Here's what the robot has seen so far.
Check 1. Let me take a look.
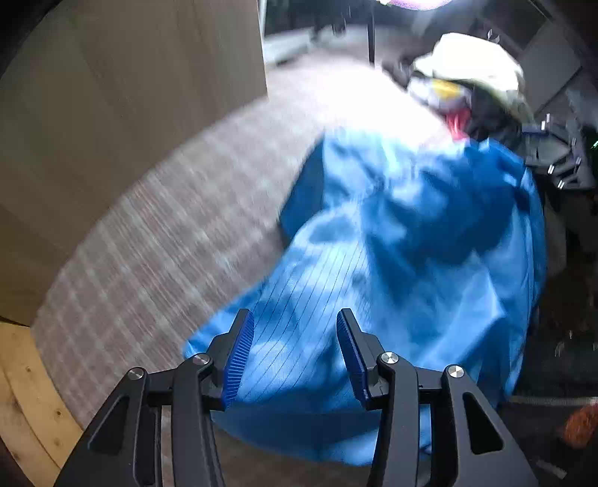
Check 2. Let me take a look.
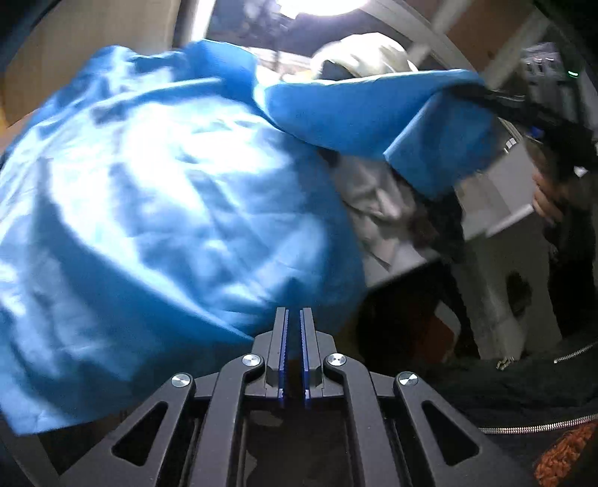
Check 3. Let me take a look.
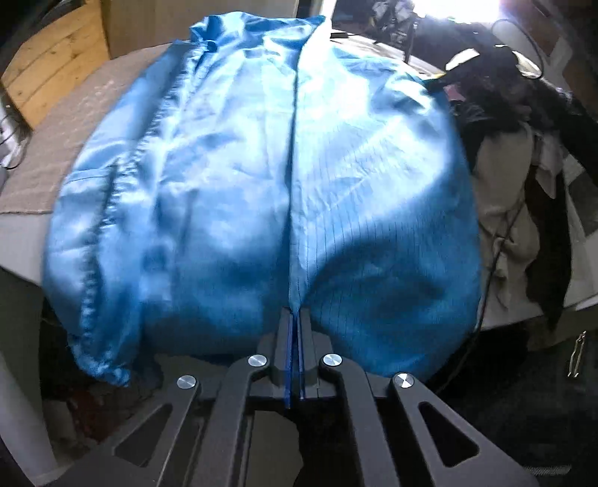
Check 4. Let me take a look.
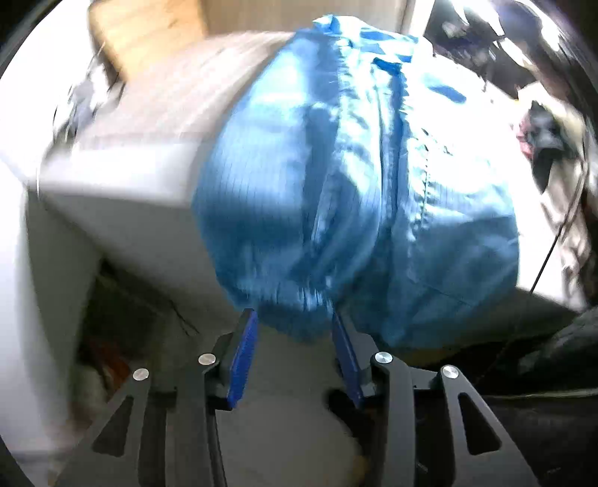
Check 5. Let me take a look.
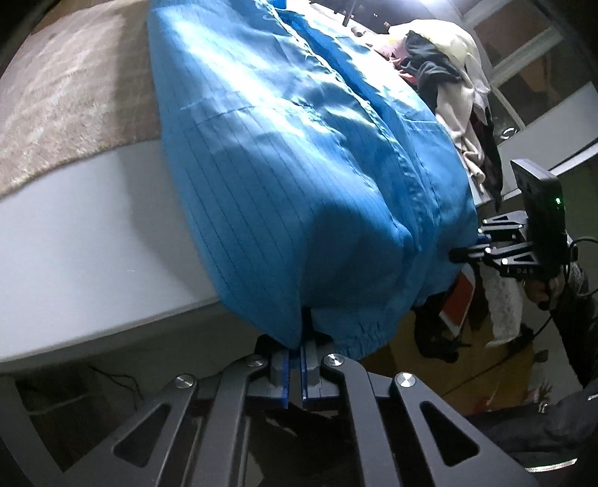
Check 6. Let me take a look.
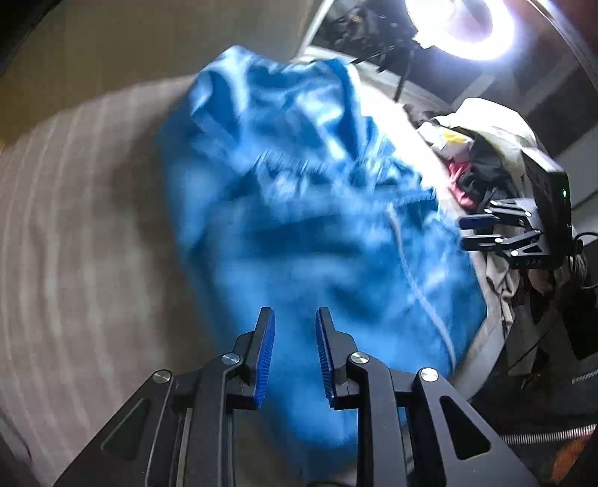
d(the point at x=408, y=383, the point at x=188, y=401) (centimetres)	7.4
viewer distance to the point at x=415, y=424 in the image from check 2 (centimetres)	4.6
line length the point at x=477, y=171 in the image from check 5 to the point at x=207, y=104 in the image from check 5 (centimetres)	43.4
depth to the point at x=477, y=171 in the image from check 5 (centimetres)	29.9
